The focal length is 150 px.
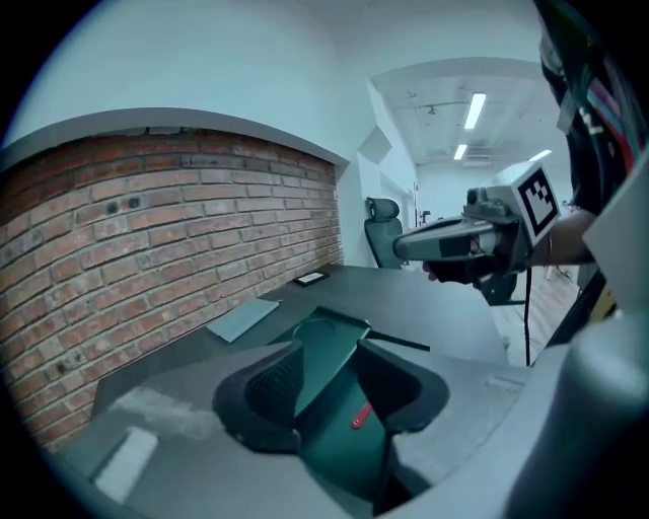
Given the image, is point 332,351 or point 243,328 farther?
point 243,328

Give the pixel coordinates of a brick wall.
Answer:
(163,243)

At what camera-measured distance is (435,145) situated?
297.3 centimetres

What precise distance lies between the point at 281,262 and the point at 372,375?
0.670 m

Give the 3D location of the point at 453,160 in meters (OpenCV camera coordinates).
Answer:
(3.746, -3.094, 3.317)

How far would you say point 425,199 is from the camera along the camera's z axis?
4.114 m

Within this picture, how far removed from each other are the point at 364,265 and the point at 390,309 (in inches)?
26.06

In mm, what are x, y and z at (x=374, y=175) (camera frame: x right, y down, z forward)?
(361, -694, 1088)

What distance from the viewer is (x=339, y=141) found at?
2.543ft

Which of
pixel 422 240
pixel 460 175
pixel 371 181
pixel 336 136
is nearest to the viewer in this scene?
pixel 422 240

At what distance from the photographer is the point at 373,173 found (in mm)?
1077

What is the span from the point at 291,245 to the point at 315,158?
1.876ft

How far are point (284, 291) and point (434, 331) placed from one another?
22.27 inches

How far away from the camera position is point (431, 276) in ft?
0.623

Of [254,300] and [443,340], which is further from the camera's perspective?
[254,300]

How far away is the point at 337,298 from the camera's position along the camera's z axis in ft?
1.794

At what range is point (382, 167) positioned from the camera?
4.513 ft

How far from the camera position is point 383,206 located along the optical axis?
95.0cm
